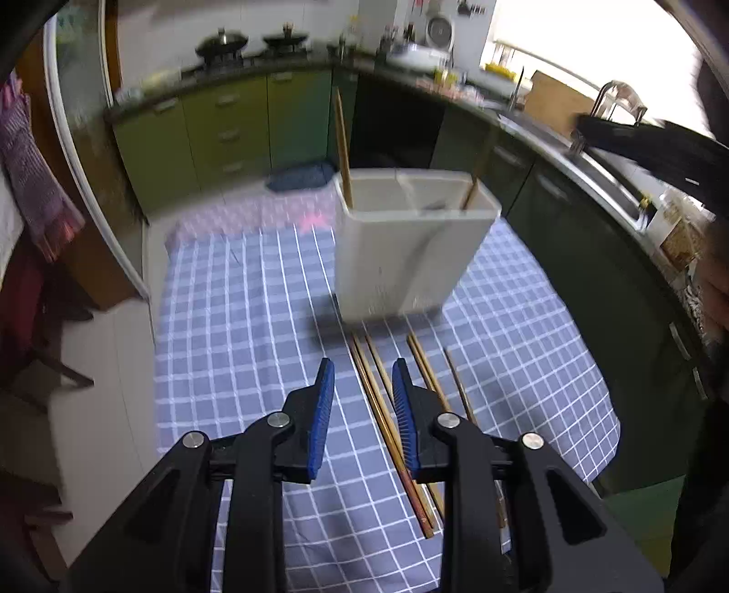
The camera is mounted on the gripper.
Give the pixel coordinates of a checked tablecloth. -> column 237, row 319
So how far away from us is the surface at column 202, row 447 in this picture? -> 62 millimetres
what depth is the surface at column 382, row 208 at -> 258 millimetres
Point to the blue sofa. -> No blue sofa in this image
